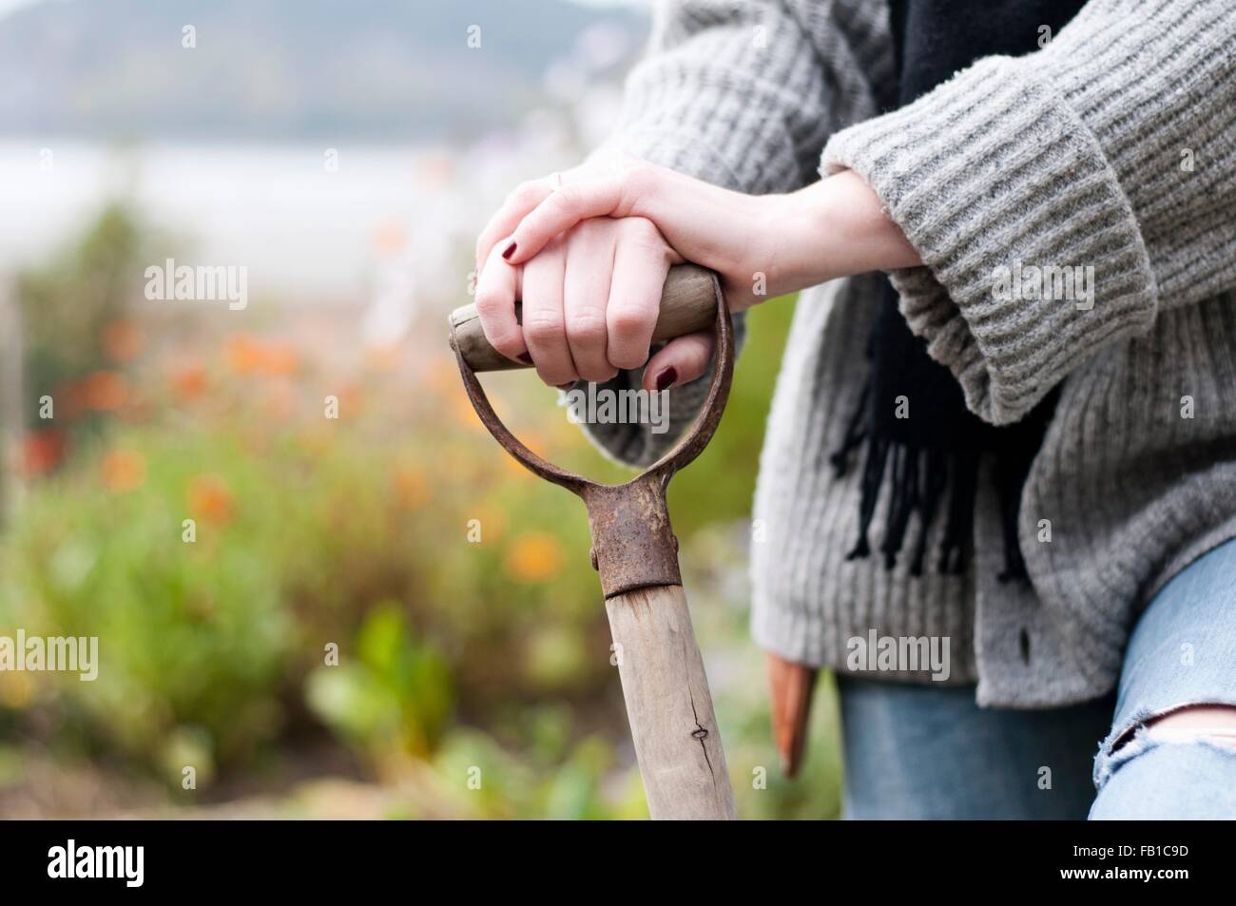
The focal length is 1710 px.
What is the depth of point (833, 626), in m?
0.969
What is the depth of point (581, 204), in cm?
73.4
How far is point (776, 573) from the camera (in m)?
0.993
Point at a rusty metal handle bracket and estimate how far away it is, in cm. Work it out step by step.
Pixel: (637, 499)
Endpoints: (602, 588), (713, 275)
Apparent size = √((713 - 602)² + (588 - 275)²) = 332 px
Real size ≈ 14.0 cm
Depth = focal length × real size / apparent size = 1710 × 14.0 / 332 = 72.1 cm
